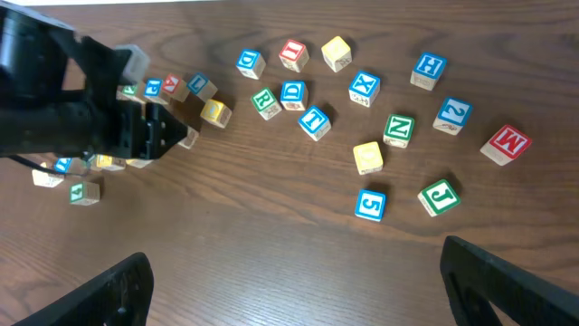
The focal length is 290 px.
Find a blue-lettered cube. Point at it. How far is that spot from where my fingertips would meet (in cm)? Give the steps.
Where the fingertips would meet: pixel (286, 269), depth ~ 9.5 cm
Blue-lettered cube: pixel (431, 63), depth ~ 36.3 cm
Forward = object depth - fingertip depth = 36.3 - 9.5 = 26.8 cm
Right of the fingertips ~ 18.0 cm
Down from the fingertips ~ -15.6 cm
Straight-line distance = sqrt(forward**2 + right**2 + down**2) = sqrt(26.8**2 + 18.0**2 + (-15.6)**2) = 35.9 cm
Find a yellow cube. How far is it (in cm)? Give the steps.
Position in the image: (366, 150)
Edges: (365, 144), (372, 172)
Span in the image = sqrt((372 - 365)**2 + (172 - 144)**2) = 29 px
Physical span ~ 3.5 cm
Depth = focal length * physical span / span in the image = 290 * 3.5 / 29 = 35.0 cm
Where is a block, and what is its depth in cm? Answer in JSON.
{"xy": [509, 141], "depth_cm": 31.7}
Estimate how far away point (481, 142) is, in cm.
35.2
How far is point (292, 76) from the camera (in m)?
0.445
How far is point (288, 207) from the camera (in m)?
0.396
